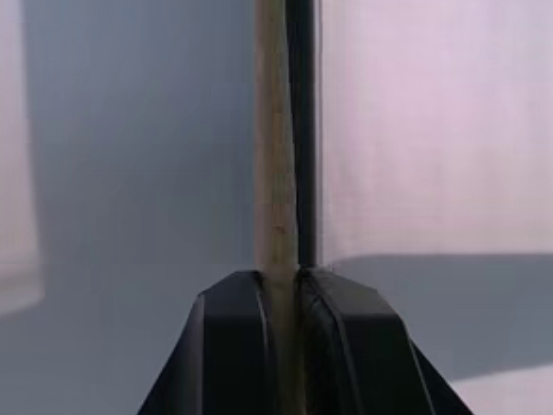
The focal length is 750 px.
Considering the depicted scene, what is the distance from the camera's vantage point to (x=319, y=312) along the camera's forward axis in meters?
0.081

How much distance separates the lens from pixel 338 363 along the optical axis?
0.073m

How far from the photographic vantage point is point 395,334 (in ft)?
0.248

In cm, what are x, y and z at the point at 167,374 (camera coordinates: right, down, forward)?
(-1.1, 1.6, 7.3)

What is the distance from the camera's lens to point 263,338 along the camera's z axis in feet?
0.240

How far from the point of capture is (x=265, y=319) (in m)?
0.076

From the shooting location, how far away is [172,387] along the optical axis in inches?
2.77

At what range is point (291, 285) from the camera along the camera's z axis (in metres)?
0.092

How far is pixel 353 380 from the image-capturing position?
0.230 ft

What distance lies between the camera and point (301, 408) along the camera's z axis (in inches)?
3.23
